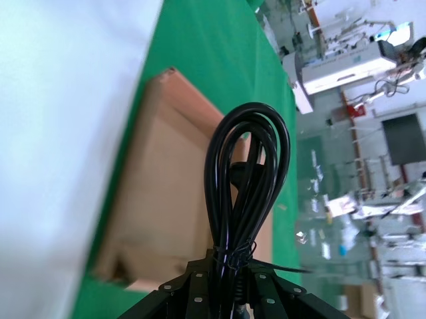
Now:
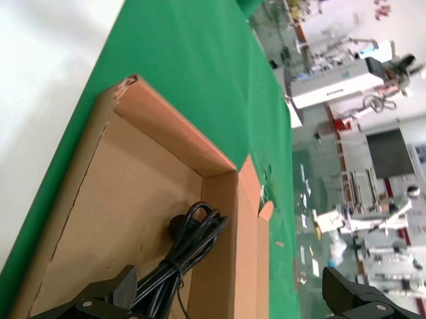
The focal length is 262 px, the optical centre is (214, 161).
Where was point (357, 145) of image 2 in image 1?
[372, 132]
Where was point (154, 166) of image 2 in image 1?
[184, 134]
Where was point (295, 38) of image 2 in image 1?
[308, 23]
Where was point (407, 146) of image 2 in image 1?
[424, 131]
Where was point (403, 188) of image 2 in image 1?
[418, 174]
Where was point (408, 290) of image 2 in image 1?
[421, 276]
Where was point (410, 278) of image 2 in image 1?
[424, 263]
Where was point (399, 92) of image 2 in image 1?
[412, 76]
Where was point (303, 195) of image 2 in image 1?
[314, 181]
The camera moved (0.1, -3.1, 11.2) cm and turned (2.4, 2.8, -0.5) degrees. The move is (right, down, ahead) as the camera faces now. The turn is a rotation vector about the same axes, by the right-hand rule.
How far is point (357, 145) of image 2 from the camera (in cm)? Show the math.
In image 1: (372, 132)
Lens distortion: small
Corrected for the turn = (372, 132) rotated by (-2.4, -2.8, 0.5) degrees = (355, 145)
Shift in x = 355 - 357 = -2 px, too small to triangulate
Estimated depth: about 671.6 cm
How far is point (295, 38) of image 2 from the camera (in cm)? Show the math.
In image 1: (308, 23)
Lens distortion: small
Corrected for the turn = (308, 23) rotated by (-2.4, -2.8, 0.5) degrees = (293, 40)
Shift in x = 293 - 295 = -2 px, too small to triangulate
Estimated depth: about 557.0 cm
